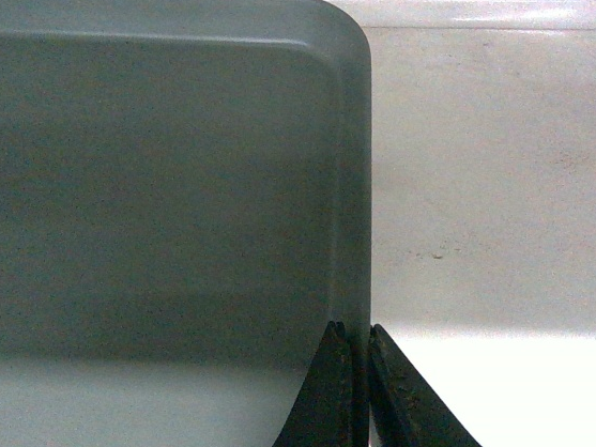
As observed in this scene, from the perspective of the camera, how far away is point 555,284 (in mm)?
187

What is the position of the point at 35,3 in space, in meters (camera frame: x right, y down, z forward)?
(-0.097, -0.082, 0.165)

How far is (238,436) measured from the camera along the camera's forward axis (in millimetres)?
95

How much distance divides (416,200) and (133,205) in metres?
0.139

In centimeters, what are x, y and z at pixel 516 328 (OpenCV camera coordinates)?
(9.2, 4.5, 17.7)

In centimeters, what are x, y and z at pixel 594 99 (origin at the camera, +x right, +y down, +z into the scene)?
(17.5, -7.3, 25.0)

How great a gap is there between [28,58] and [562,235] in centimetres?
24.0

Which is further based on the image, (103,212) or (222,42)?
(222,42)

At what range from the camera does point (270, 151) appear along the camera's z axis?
0.142 meters

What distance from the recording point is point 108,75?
16.1cm

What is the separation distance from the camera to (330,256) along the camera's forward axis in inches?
4.69

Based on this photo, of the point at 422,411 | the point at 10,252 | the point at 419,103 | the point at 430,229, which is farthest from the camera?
the point at 419,103

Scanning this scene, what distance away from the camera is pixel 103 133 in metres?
0.147

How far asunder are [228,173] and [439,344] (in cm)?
11.1

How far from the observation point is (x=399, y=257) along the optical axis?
0.198 m

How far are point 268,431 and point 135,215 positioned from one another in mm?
72

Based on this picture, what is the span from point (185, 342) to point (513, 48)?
0.913ft

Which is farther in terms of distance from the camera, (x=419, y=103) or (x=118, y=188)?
(x=419, y=103)

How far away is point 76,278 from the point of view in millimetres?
117

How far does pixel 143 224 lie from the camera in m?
0.127

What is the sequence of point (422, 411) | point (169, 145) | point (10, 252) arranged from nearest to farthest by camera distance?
point (422, 411), point (10, 252), point (169, 145)

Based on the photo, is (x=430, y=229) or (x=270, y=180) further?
(x=430, y=229)

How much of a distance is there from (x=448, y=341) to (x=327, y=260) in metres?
0.088
